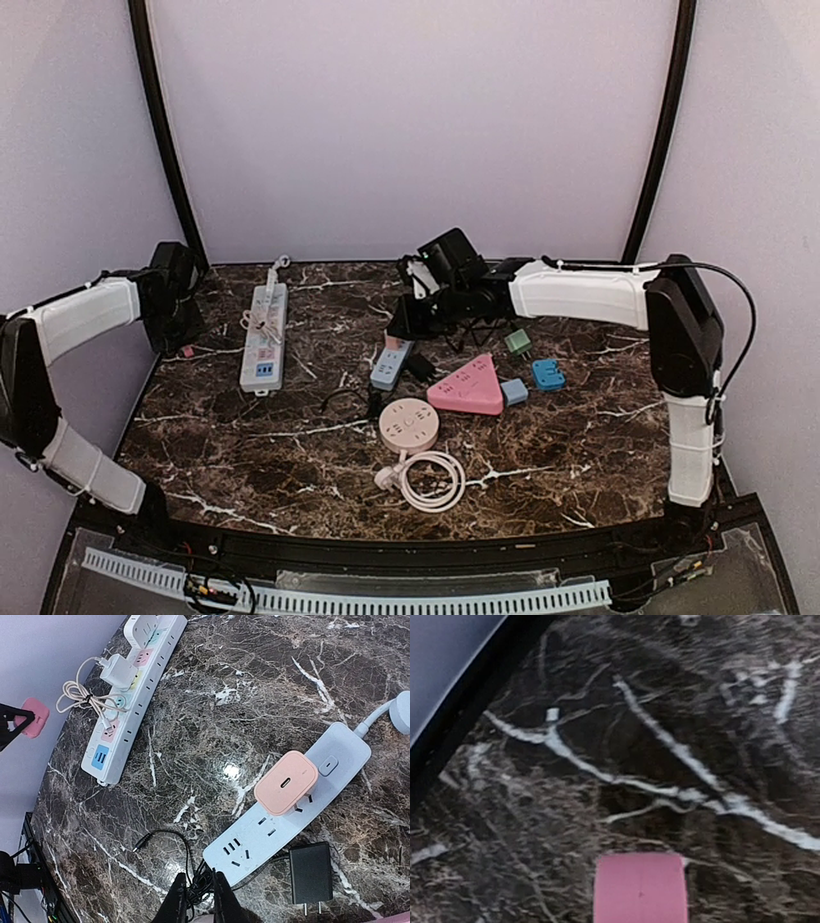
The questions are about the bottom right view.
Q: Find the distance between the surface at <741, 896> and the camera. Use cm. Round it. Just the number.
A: 21
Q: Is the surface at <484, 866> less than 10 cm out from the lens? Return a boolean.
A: False
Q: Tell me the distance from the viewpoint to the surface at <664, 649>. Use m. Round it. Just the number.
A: 0.23
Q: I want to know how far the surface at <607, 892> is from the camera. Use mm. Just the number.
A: 78
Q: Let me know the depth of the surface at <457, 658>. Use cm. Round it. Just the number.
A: 25
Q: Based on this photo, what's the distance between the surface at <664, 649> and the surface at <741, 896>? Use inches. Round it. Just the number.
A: 5
